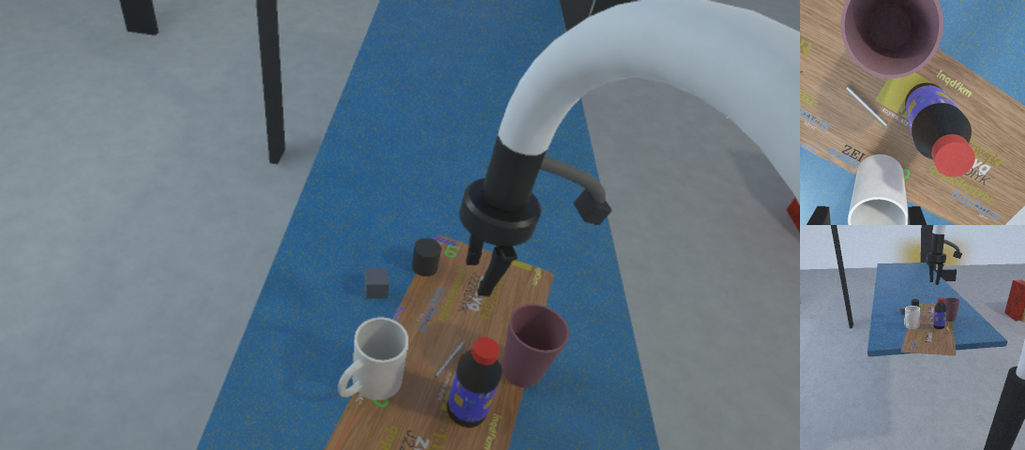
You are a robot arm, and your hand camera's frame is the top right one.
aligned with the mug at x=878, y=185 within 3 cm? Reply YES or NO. NO
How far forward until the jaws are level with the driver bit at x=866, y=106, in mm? 183 mm
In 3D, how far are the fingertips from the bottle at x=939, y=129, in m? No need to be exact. 0.09 m
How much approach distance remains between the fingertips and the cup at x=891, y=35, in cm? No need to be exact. 18 cm
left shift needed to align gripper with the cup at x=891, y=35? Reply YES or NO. NO
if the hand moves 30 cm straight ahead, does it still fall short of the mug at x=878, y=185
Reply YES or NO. NO
